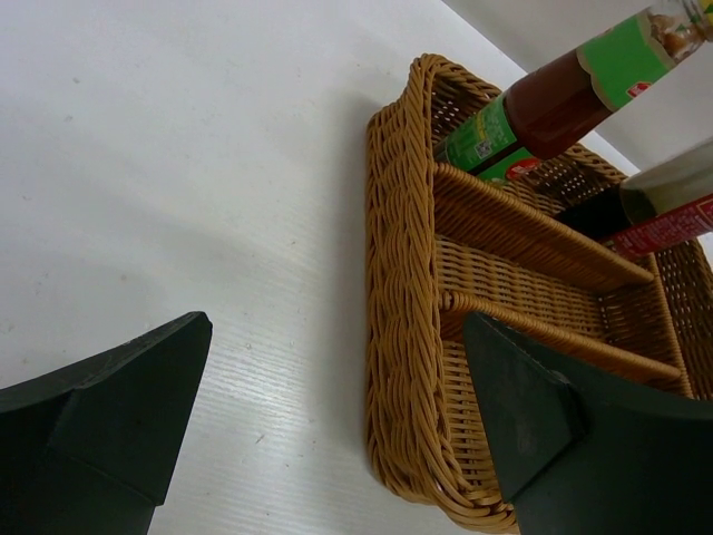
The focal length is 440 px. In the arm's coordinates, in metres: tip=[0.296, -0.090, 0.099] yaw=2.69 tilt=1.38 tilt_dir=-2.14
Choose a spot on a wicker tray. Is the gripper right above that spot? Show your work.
Wicker tray: pixel (459, 245)
Going straight down, the gripper lands at: (241, 375)
Gap right in the image ≈ 0.152 m
Gap up in the image ≈ 0.115 m
Image right, in the arm's axes = (cos(yaw), sin(yaw)) = (cos(2.69), sin(2.69)) = (-0.900, 0.436)
Image up, in the arm's axes = (-sin(yaw), cos(yaw)) = (-0.436, -0.900)
Move = gap right × image right + gap up × image up = 0.152 × (-0.900, 0.436) + 0.115 × (-0.436, -0.900) = (-0.187, -0.037) m
Target = tip + move = (0.296, -0.090) + (-0.187, -0.037) = (0.109, -0.127) m
Length of the move = √((-0.187)² + (-0.037)²) = 0.191 m
Lined up (within 0.02 m)? 0.191 ≥ 0.02, so no
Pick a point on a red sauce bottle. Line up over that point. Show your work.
Red sauce bottle: pixel (550, 108)
Going straight down, the gripper lands at: (241, 375)
Gap right in the image ≈ 0.121 m
Gap up in the image ≈ 0.143 m
Image right, in the arm's axes = (cos(yaw), sin(yaw)) = (cos(2.69), sin(2.69)) = (-0.900, 0.436)
Image up, in the arm's axes = (-sin(yaw), cos(yaw)) = (-0.436, -0.900)
Move = gap right × image right + gap up × image up = 0.121 × (-0.900, 0.436) + 0.143 × (-0.436, -0.900) = (-0.171, -0.076) m
Target = tip + move = (0.296, -0.090) + (-0.171, -0.076) = (0.125, -0.166) m
Length of the move = √((-0.171)² + (-0.076)²) = 0.187 m
Lined up before moving (within 0.02 m)? 0.187 ≥ 0.02, so no
